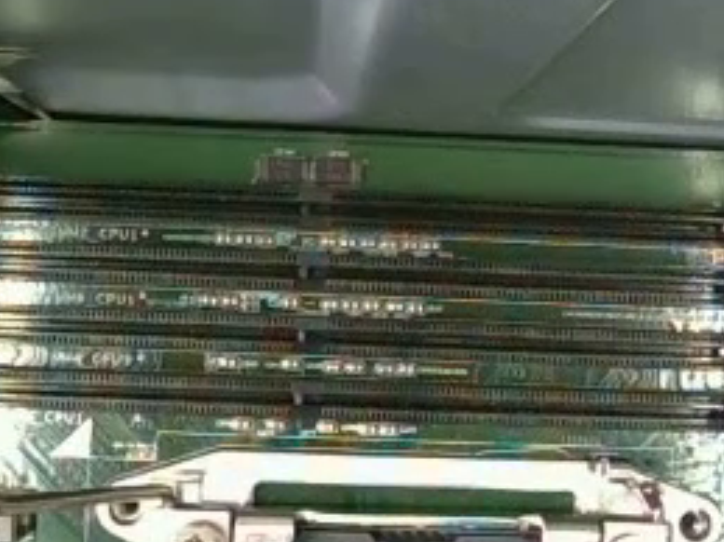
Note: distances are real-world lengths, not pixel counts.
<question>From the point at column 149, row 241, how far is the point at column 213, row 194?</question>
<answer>1.3 centimetres</answer>
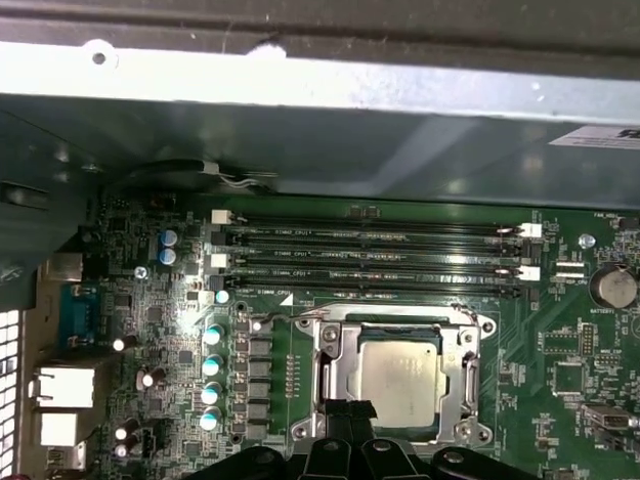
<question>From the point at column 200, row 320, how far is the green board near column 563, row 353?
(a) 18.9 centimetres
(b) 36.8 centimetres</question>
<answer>(a) 18.9 centimetres</answer>
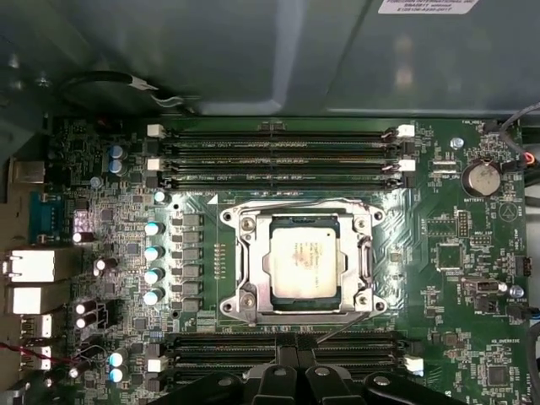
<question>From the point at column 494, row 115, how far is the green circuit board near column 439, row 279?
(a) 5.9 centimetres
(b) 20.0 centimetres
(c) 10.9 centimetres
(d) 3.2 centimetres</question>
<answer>(c) 10.9 centimetres</answer>
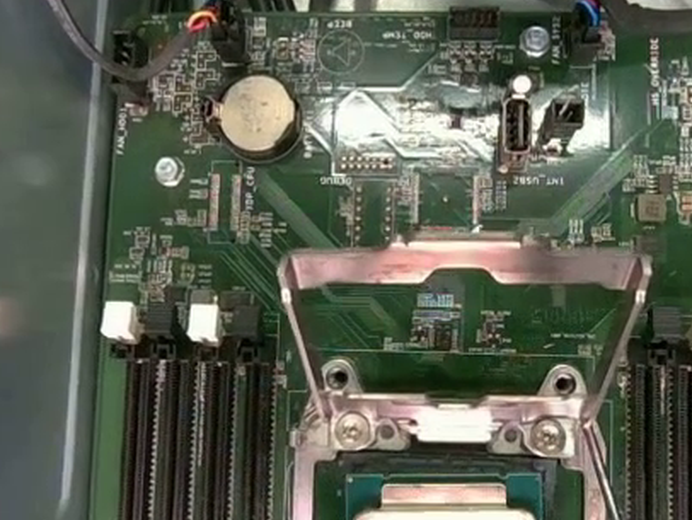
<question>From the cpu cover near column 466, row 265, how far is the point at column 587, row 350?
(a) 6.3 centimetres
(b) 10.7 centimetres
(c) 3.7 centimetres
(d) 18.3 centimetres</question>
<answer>(c) 3.7 centimetres</answer>
